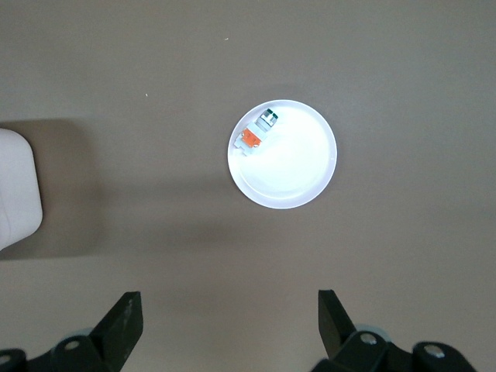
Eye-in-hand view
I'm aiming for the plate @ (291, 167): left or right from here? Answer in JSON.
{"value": "right"}
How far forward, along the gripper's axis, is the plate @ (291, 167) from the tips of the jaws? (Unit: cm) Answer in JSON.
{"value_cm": 36.9}
